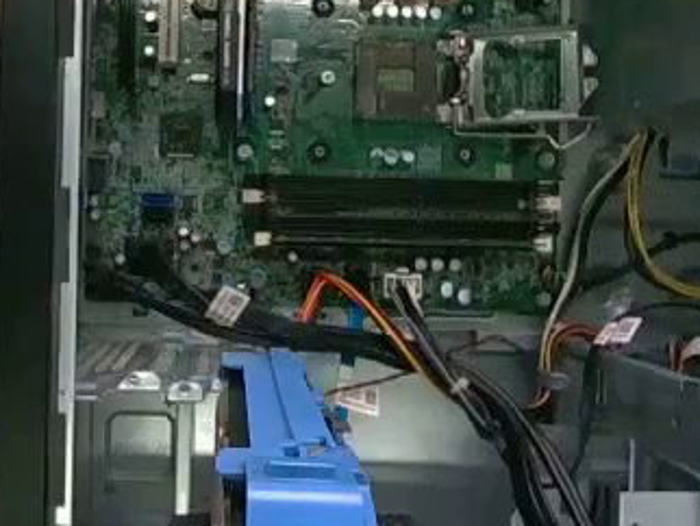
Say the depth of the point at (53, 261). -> 27.7 cm
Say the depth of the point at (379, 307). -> 42.9 cm
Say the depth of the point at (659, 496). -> 32.4 cm
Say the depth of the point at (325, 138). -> 44.6 cm
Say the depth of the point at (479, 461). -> 48.3 cm
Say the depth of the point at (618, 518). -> 32.1 cm
